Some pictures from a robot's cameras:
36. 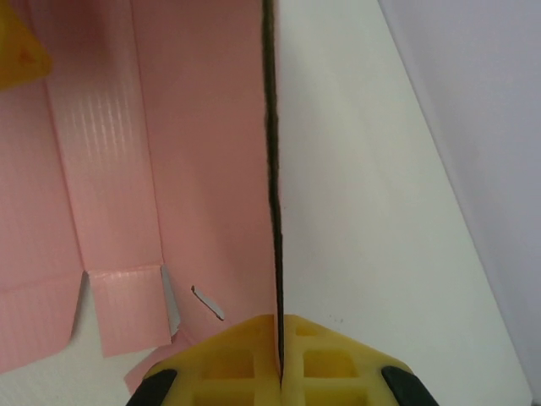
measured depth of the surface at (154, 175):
18 centimetres
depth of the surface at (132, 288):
18 centimetres
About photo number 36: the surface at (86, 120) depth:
17 centimetres
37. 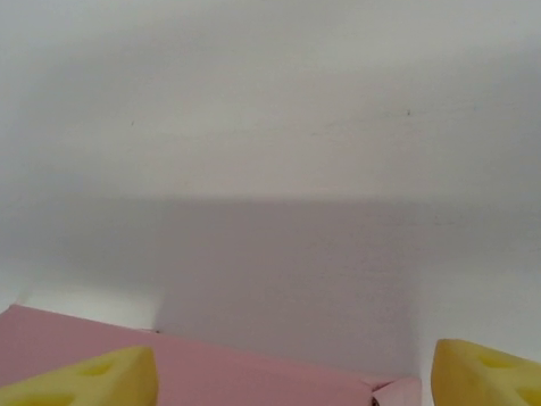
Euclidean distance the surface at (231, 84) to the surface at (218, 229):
10 centimetres
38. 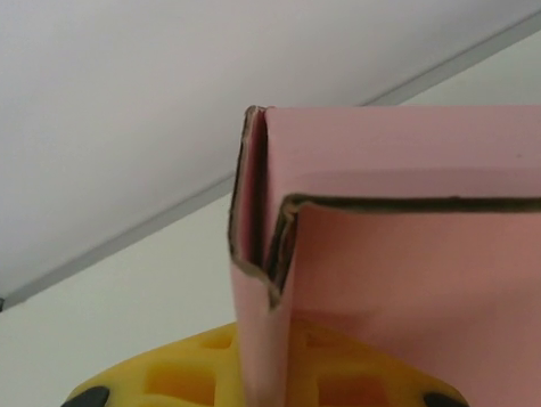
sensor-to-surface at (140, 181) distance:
49 centimetres
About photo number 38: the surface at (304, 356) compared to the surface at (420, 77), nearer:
the surface at (304, 356)
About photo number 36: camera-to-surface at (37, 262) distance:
16 centimetres
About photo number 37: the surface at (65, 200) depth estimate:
32 centimetres
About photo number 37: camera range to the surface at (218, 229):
27 centimetres
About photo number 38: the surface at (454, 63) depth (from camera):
40 centimetres
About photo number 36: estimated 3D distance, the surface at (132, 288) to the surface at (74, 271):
3 centimetres
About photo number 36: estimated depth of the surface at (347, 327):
28 centimetres
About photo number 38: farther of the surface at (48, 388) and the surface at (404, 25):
the surface at (48, 388)
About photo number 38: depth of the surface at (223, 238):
44 centimetres
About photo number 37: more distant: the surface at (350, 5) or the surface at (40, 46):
the surface at (40, 46)
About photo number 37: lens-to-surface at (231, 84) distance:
29 centimetres
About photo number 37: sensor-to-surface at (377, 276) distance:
22 centimetres
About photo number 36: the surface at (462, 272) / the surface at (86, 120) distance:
43 centimetres
